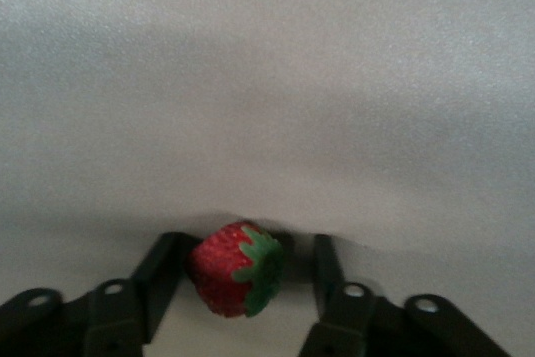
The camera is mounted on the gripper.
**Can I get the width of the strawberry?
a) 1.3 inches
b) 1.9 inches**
a

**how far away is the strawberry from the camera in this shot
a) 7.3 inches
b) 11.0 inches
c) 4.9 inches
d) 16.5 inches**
c

